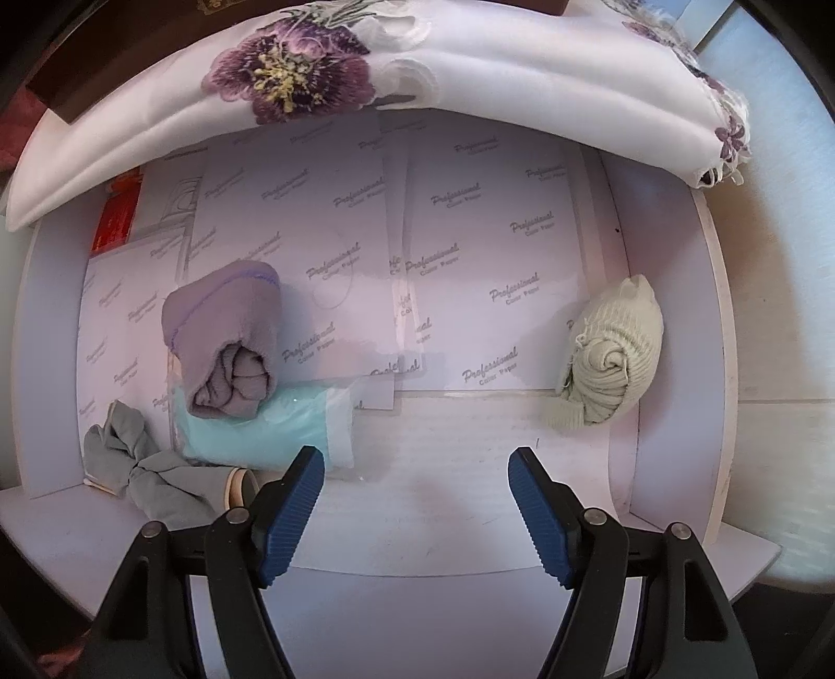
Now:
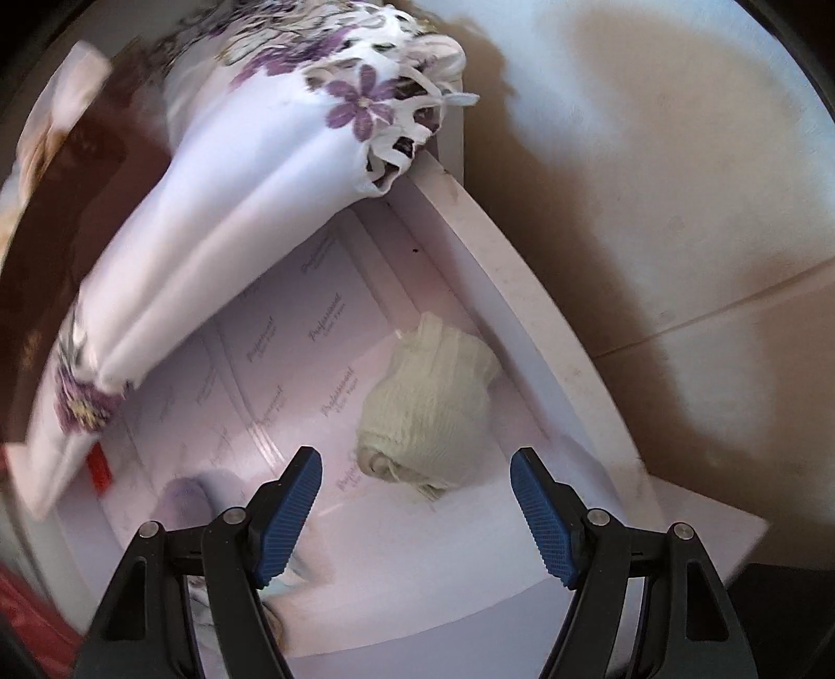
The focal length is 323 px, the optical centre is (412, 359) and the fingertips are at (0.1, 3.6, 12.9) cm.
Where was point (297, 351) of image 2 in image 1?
[492, 228]
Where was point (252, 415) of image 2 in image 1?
[406, 253]
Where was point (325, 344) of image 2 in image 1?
[523, 241]
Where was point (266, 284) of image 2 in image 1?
[487, 155]
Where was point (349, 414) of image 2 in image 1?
[525, 316]
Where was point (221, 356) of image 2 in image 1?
[399, 179]
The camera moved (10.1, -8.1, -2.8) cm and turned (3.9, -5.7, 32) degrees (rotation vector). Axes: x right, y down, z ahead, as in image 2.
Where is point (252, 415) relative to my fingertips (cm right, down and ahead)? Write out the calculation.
Same point in image 1: (406, 253)
Lens distortion: too large to triangulate
Depth by eye ≈ 20.0 cm
Right of the camera ≈ -11.0 cm
Down from the camera ≈ 3.8 cm
From the fingertips = (right, down, depth) - fingertips = (-11.0, 3.8, 20.0) - (0.1, 3.6, 12.9) = (-11.1, 0.2, 7.1) cm
If I closed now, would that point be between the fingertips? no
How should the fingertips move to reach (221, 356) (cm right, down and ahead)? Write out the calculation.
Same point in image 1: (399, 179)
Lens distortion: too large to triangulate
Depth by eye ≈ 21.1 cm
Right of the camera ≈ -14.3 cm
Down from the camera ≈ -0.2 cm
From the fingertips = (right, down, depth) - fingertips = (-14.3, -0.2, 21.1) - (0.1, 3.6, 12.9) = (-14.4, -3.8, 8.2) cm
If I closed now, would that point be between the fingertips? no
